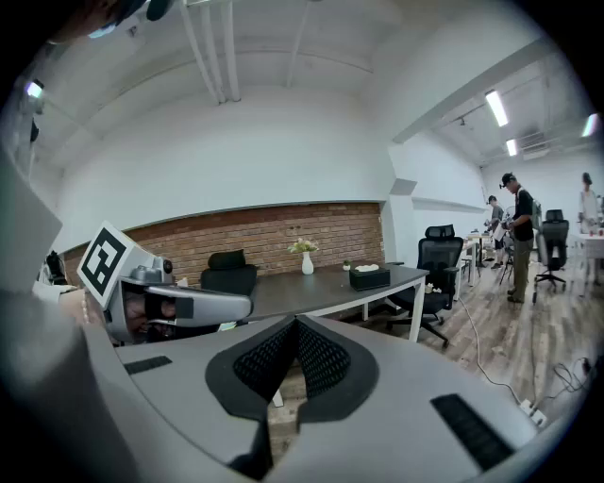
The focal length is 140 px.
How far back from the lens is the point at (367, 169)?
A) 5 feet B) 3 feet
A)
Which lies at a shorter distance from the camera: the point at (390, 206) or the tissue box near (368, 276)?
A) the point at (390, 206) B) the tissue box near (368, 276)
B)
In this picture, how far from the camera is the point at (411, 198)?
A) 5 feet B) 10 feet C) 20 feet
A)
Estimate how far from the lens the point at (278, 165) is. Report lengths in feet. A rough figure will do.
4 feet
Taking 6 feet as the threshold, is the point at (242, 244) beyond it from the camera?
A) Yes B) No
B)
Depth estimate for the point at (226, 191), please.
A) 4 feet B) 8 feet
A)
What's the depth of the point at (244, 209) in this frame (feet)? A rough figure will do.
4 feet
